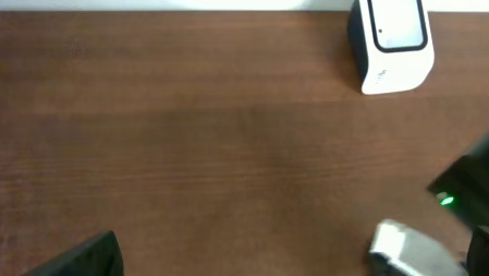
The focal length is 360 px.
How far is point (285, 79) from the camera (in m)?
0.474
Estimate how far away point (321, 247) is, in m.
0.392
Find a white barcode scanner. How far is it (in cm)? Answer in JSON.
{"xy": [389, 32], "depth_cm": 44.2}
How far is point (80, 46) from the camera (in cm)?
44.5
